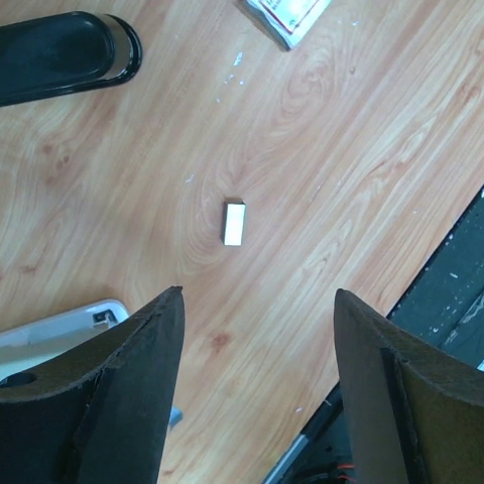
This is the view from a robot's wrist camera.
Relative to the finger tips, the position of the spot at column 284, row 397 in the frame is lower.
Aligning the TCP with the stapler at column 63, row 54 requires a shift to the left.
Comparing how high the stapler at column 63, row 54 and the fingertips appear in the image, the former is higher.
